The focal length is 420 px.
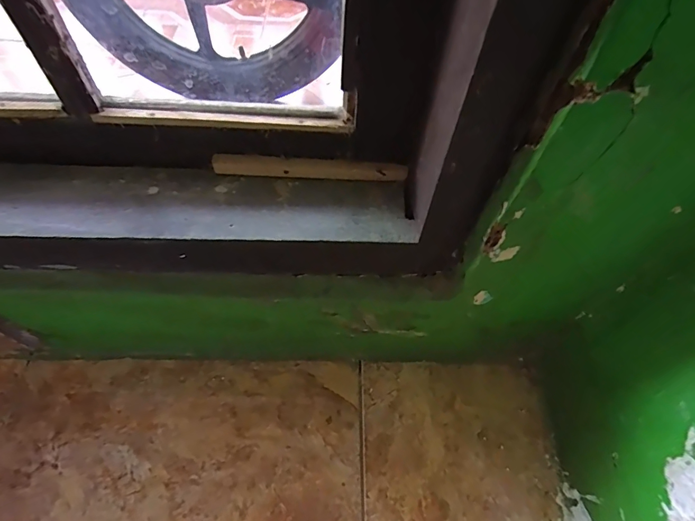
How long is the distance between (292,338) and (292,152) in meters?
0.224

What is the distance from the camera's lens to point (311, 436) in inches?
18.79

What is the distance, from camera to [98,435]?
46.7cm

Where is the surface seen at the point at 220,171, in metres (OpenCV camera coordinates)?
(-0.113, -0.079, 0.369)

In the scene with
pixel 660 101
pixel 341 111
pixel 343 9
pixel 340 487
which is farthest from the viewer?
pixel 340 487

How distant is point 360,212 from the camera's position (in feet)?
1.188

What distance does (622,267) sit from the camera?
362mm

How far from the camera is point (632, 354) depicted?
0.384 metres

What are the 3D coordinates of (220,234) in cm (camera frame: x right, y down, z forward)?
(-10.4, -2.1, 34.1)

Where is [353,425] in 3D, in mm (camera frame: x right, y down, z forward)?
(7, 194, 487)

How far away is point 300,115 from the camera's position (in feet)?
1.135

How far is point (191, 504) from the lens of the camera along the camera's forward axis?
1.432ft

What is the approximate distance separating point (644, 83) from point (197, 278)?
349mm

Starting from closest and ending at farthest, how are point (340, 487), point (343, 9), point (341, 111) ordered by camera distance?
1. point (343, 9)
2. point (341, 111)
3. point (340, 487)

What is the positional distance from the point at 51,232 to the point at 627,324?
20.14 inches

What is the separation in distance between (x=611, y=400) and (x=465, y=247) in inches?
9.14

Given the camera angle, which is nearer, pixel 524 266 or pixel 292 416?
pixel 524 266

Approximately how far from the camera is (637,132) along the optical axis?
0.220m

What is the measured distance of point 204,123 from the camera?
13.31 inches

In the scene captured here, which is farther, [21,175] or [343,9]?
[21,175]

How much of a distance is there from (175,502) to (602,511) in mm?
434

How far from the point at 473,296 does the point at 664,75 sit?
0.734ft

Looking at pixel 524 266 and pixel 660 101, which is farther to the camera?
pixel 524 266
